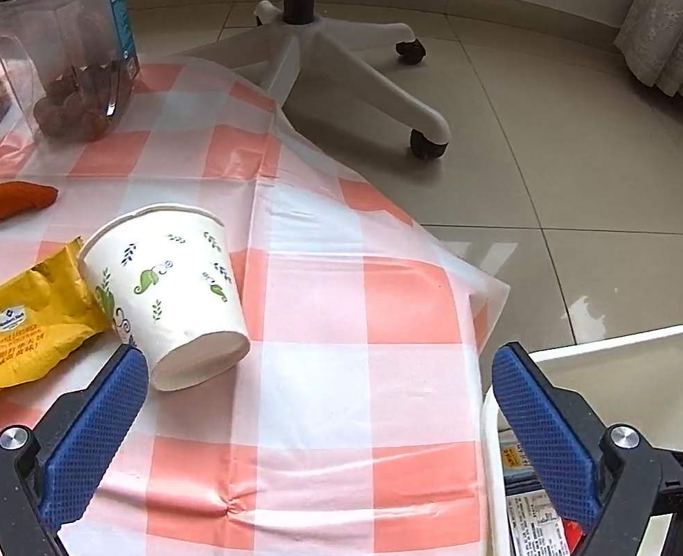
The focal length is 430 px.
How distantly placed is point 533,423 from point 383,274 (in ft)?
0.57

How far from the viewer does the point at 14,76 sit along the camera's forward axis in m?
0.23

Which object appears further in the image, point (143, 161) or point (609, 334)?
point (609, 334)

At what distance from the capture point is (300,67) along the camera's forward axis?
2.058 feet

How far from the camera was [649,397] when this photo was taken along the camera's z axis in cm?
29.0

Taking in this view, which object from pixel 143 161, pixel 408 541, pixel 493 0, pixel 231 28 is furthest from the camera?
pixel 493 0

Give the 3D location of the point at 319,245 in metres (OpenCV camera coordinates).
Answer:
(-0.013, -0.020, 0.258)

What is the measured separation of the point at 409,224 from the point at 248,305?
0.452 feet

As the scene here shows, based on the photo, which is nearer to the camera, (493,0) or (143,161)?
(143,161)

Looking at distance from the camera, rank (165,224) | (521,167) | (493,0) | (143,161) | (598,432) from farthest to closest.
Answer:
(493,0)
(521,167)
(143,161)
(165,224)
(598,432)

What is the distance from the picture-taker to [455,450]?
20.5cm

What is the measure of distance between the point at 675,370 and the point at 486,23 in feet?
3.61

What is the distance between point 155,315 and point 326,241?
0.12m

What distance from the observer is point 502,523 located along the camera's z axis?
0.18 metres

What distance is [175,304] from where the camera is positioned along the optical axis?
0.18 meters

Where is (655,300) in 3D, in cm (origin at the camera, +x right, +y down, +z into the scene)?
(53.7, 5.5, 58.4)

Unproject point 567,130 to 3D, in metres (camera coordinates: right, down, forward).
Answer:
(0.489, -0.300, 0.778)

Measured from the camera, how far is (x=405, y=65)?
0.83 meters

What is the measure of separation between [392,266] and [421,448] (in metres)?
0.11

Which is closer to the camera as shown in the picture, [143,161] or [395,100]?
[143,161]

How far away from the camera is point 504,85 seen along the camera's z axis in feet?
2.74

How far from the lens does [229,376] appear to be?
0.696 feet

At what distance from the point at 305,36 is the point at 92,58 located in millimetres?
427
